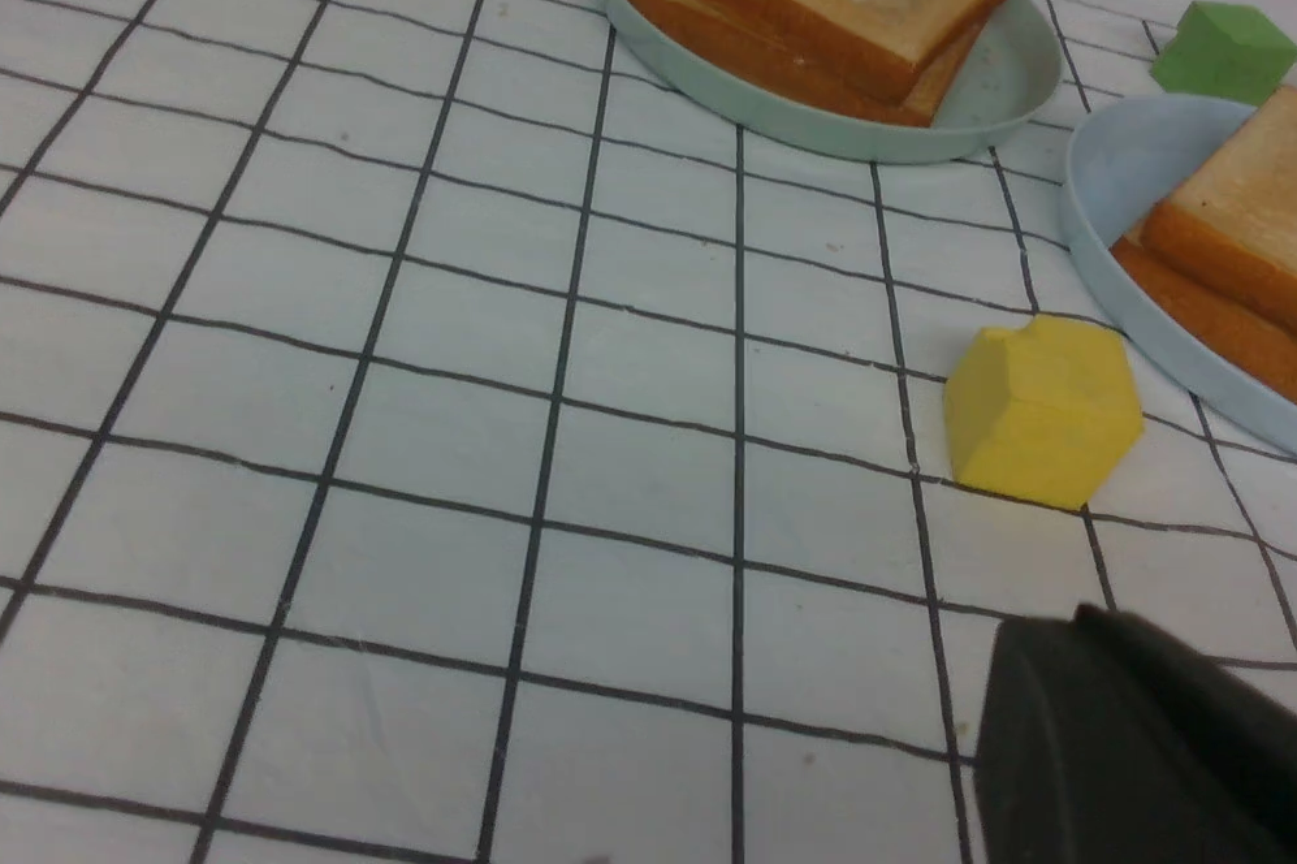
the yellow block @ x=1041, y=410 breadth: 5.7 cm
the yellow block @ x=1041, y=410 distance from viewpoint: 30.1 cm
